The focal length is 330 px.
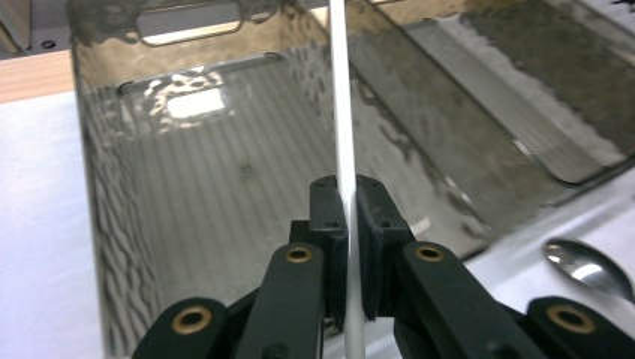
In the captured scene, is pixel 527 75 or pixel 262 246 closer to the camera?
pixel 262 246

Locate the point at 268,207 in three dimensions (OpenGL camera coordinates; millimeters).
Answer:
(-33, -19, -225)

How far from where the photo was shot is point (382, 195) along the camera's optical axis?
0.311ft

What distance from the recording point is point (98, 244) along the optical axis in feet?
0.397

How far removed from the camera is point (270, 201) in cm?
22.7

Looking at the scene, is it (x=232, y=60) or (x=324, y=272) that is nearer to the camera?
(x=324, y=272)

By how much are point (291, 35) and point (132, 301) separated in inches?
9.08

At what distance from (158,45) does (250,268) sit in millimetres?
207

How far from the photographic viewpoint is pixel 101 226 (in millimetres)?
130

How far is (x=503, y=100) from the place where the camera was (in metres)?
0.314

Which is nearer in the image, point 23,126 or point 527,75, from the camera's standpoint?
point 23,126

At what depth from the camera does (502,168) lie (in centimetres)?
18.9

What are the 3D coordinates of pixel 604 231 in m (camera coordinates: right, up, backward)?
(0.216, -0.039, -0.241)

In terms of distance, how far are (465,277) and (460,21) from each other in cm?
38.4

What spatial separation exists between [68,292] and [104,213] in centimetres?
8.2

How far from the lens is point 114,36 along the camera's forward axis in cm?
25.2

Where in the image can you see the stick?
(340, 112)

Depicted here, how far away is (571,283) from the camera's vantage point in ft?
0.704
